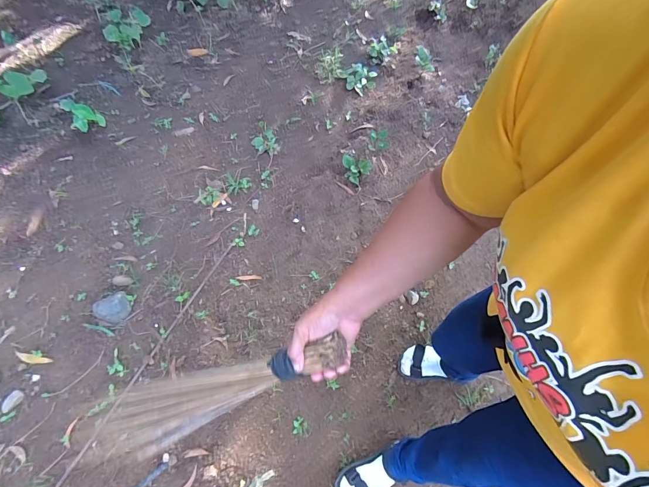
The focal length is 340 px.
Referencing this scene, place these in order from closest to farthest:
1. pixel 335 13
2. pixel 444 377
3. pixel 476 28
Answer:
pixel 444 377 → pixel 476 28 → pixel 335 13

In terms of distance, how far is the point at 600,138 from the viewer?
175mm

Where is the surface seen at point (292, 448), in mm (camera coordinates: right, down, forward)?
(-94, 597, 992)

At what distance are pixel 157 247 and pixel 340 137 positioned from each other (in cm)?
102.8

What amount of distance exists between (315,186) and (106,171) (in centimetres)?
96.9

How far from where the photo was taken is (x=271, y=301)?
4.187 feet

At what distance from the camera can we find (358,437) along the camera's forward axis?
1025 mm

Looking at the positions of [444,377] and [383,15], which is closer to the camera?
[444,377]

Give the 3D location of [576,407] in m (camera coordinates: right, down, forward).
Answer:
(0.170, 0.110, 0.230)

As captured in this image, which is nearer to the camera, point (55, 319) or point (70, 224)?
point (55, 319)

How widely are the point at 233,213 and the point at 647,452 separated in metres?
1.49

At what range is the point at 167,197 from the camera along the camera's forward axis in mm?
1546

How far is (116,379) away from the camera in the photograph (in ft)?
3.88

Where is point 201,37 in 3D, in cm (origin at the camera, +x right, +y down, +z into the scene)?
(-75.6, -126.0, 202.7)

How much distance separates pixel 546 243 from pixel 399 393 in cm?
98.7

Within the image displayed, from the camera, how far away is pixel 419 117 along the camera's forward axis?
170.6cm

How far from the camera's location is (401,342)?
1150mm

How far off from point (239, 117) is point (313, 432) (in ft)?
5.16

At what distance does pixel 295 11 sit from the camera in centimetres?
231.8

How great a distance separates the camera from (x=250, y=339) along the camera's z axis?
1177 millimetres

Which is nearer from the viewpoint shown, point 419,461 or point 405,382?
point 419,461

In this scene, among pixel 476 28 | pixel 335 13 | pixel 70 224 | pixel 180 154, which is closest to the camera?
pixel 70 224

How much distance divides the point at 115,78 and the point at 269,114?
888mm
